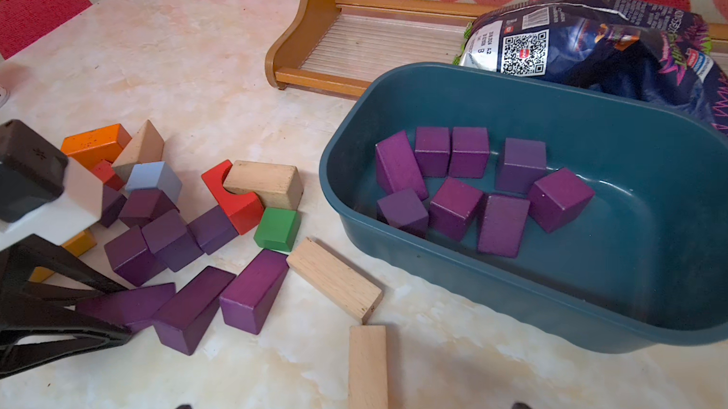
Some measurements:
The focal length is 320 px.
**Measure the width of the purple brick at (182, 319) from the image.**
34 mm

**Ignore everything else; how wide is the green block at (277, 230)?**
33 mm

**Give the 3D distance separating the teal storage bin at (652, 272) and the purple brick at (182, 319).**
329 mm

**Please report the distance between the lens and the purple brick at (182, 319).**
225 mm

